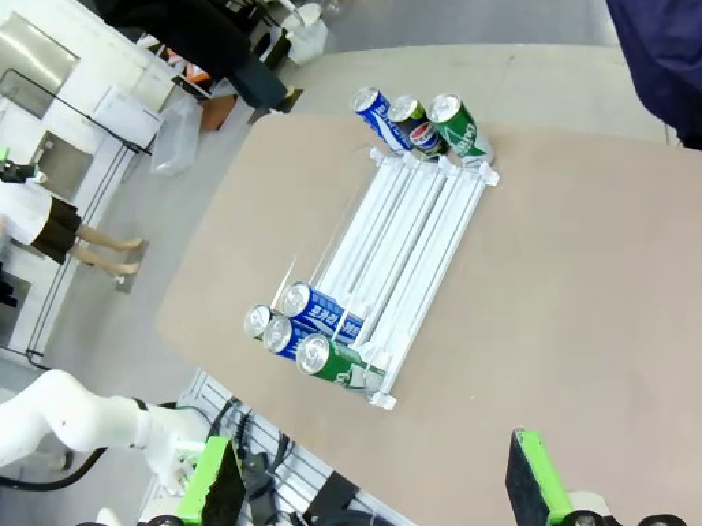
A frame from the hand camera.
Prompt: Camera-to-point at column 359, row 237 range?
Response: 2.7 feet

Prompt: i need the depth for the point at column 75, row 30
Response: 11.2 feet

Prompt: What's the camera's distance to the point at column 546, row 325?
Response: 1.9 feet

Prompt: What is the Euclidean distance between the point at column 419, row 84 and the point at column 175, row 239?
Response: 5.8 feet

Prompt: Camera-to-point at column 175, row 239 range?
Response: 9.9 feet

